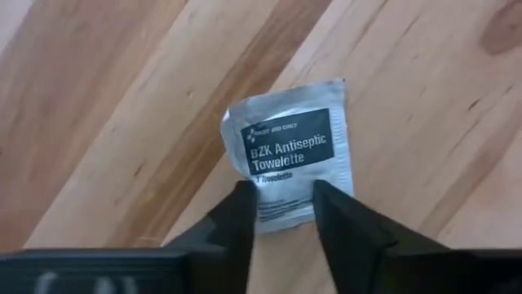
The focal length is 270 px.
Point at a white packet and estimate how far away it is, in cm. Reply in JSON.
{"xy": [283, 127], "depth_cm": 8.3}
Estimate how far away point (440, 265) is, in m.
0.04
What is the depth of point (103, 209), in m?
0.07
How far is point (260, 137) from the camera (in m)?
0.08
